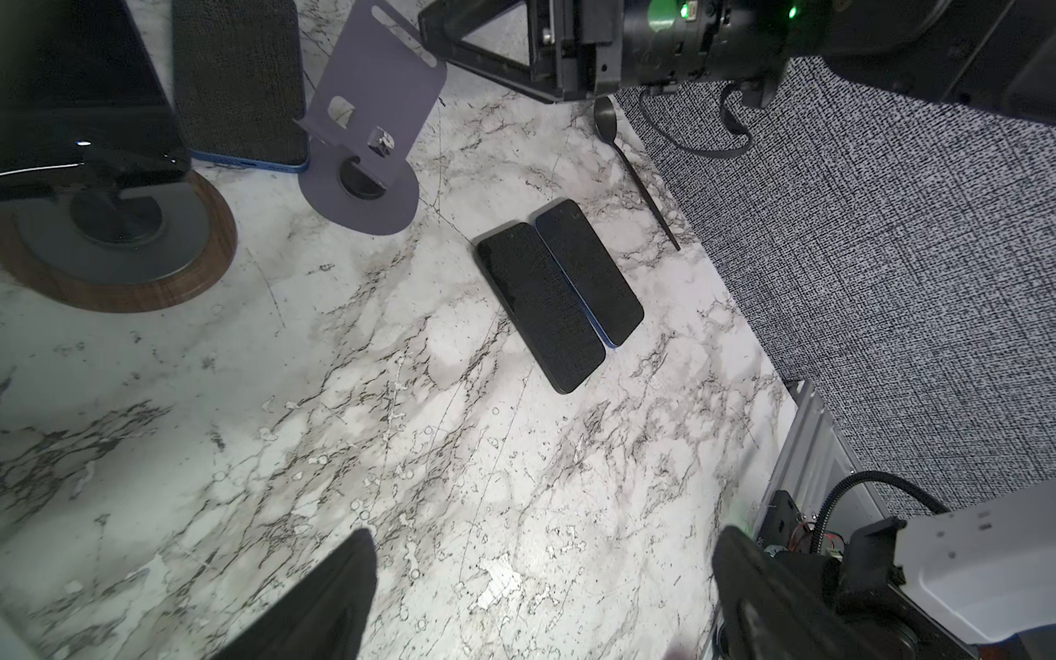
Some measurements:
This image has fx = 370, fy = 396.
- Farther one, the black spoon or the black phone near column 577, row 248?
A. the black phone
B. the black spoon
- B
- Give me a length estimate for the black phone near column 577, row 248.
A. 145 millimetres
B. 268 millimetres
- A
